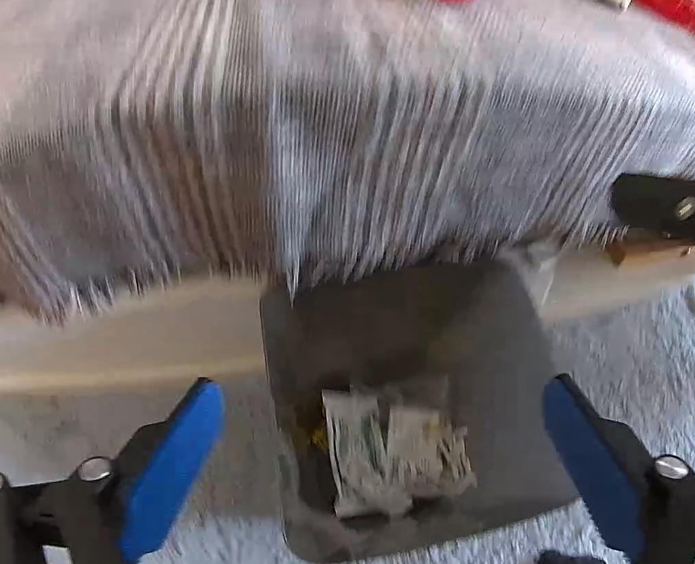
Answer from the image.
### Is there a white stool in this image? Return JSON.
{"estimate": false}

### Tell me if the pale shaggy carpet near column 658, row 374 is nearer to the camera than 30 centimeters. Return JSON.
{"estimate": false}

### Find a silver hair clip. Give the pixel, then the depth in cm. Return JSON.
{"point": null, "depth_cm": null}

### Give the pixel coordinates of a grey striped cloth. Return JSON.
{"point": [260, 111]}

### Say whether the grey bin near column 404, row 408 is located less than 32 centimeters from the camera that shot this. Return JSON.
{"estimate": false}

